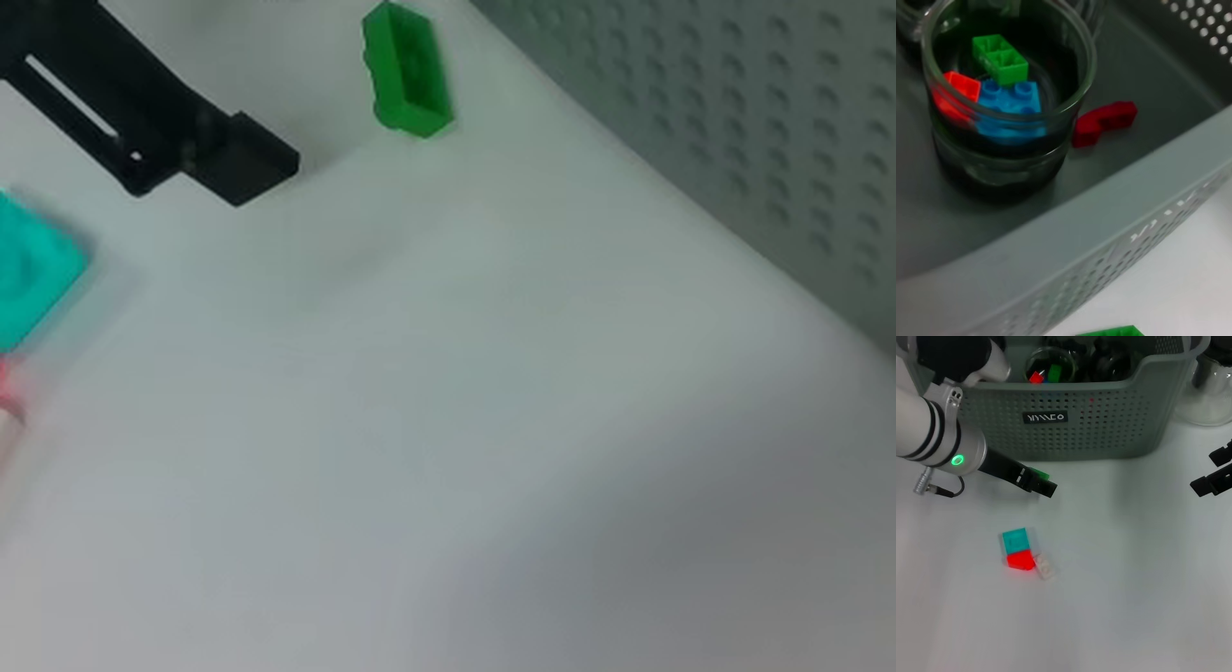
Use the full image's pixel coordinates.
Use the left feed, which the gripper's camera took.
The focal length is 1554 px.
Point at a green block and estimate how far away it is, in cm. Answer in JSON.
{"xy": [403, 68], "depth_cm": 37.0}
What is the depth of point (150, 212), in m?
0.391
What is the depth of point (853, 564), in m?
0.306
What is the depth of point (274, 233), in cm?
37.8
